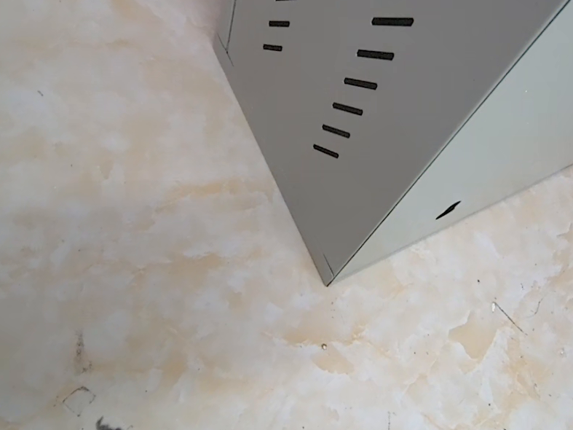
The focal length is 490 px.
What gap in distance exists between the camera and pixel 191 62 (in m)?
0.402

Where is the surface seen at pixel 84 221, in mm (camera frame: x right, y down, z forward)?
(-125, 2, 334)

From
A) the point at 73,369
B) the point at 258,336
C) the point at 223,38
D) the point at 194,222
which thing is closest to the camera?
the point at 73,369

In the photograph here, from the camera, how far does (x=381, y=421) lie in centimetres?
32.2

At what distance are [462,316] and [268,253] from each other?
154 millimetres

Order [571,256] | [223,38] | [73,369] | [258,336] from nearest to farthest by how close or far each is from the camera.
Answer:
[73,369], [258,336], [223,38], [571,256]

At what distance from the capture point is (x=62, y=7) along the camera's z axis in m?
0.396

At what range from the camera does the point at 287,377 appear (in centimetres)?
32.1

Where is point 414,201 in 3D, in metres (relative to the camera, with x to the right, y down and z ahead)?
(0.069, -0.007, 0.254)

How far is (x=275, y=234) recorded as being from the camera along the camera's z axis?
0.358 meters

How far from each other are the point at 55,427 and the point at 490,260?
0.314m

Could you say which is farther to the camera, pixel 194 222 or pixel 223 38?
pixel 223 38

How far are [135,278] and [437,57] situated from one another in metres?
0.228

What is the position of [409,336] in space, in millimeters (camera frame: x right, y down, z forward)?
(90, 80, 348)

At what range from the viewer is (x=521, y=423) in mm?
339

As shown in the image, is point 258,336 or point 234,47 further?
point 234,47

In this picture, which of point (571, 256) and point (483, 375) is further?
point (571, 256)

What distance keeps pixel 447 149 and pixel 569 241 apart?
28.9 centimetres

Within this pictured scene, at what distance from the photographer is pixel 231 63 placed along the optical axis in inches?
15.00

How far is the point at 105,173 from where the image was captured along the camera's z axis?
0.350m

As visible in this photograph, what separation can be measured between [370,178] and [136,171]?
0.177 m

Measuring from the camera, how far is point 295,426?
0.310 m

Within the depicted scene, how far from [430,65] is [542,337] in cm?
27.4
